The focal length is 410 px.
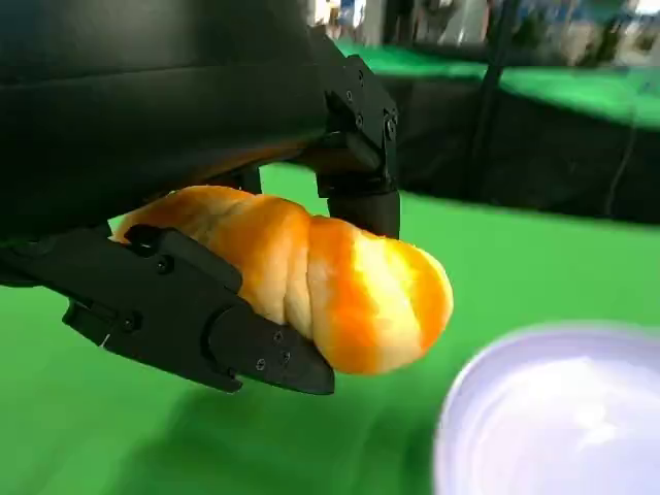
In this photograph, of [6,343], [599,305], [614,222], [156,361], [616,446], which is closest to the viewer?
[156,361]

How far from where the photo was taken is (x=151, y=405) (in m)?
0.18

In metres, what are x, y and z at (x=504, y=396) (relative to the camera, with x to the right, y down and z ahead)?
(0.075, 0.066, 0.180)

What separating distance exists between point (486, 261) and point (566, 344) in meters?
0.12

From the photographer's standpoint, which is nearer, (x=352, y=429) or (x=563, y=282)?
(x=352, y=429)

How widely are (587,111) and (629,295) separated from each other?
469 millimetres

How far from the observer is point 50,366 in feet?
0.65

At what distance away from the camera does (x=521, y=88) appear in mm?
659

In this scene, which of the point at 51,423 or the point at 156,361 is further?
the point at 51,423

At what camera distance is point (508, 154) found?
2.288 feet

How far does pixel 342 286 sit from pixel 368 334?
0.01 metres

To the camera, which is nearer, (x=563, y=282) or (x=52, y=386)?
(x=52, y=386)

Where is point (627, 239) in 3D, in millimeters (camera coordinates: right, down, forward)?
(272, -9, 374)

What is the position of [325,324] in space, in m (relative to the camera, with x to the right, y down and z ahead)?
(-0.003, 0.021, 0.112)

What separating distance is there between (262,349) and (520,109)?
0.70 m

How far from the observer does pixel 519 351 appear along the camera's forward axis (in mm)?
194

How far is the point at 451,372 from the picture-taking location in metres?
0.21

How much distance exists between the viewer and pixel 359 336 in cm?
11.2

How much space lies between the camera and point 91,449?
0.16 metres

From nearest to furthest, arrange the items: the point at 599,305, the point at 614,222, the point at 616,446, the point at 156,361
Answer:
1. the point at 156,361
2. the point at 616,446
3. the point at 599,305
4. the point at 614,222

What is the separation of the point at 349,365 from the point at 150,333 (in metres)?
0.06

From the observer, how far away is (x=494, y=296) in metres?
0.28

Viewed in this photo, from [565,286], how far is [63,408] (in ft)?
1.02
